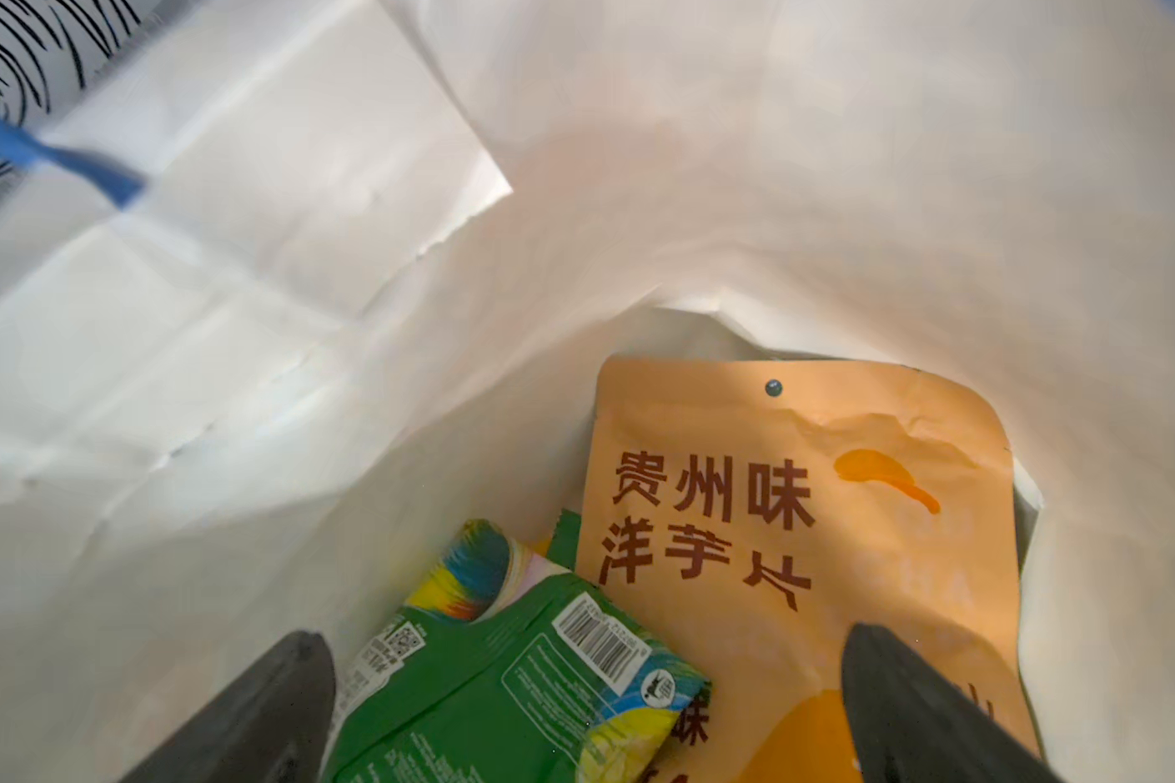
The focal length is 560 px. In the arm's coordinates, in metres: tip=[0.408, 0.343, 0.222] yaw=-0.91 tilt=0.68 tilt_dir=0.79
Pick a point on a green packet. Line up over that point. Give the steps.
Green packet: pixel (510, 702)
Going straight down, the gripper lands at: (614, 543)
Offset right in the image ≈ -0.033 m
Offset up in the image ≈ -0.043 m
Image right, in the arm's axes = (cos(yaw), sin(yaw)) = (cos(-0.91), sin(-0.91)) = (0.614, -0.790)
Image up, in the arm's axes = (-sin(yaw), cos(yaw)) = (0.790, 0.614)
Move = offset right * image right + offset up * image up = -0.033 * (0.614, -0.790) + (-0.043) * (0.790, 0.614) = (-0.054, 0.000) m
New position = tip + move = (0.408, 0.343) + (-0.054, 0.000) = (0.354, 0.343) m
Distance to move = sqrt((-0.054)^2 + 0.000^2) = 0.054 m
Lined up before the move (within 0.02 m)? 0.054 >= 0.02, so no
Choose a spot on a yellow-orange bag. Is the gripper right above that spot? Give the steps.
Yellow-orange bag: pixel (799, 497)
Going straight down, the gripper lands at: (614, 543)
Offset right in the image ≈ 0.073 m
Offset up in the image ≈ 0.016 m
Image right, in the arm's axes = (cos(yaw), sin(yaw)) = (cos(-0.91), sin(-0.91)) = (0.614, -0.790)
Image up, in the arm's axes = (-sin(yaw), cos(yaw)) = (0.790, 0.614)
Move = offset right * image right + offset up * image up = 0.073 * (0.614, -0.790) + 0.016 * (0.790, 0.614) = (0.057, -0.048) m
New position = tip + move = (0.408, 0.343) + (0.057, -0.048) = (0.465, 0.295) m
Distance to move = sqrt(0.057^2 + (-0.048)^2) = 0.075 m
Lined up (within 0.02 m)? 0.075 >= 0.02, so no
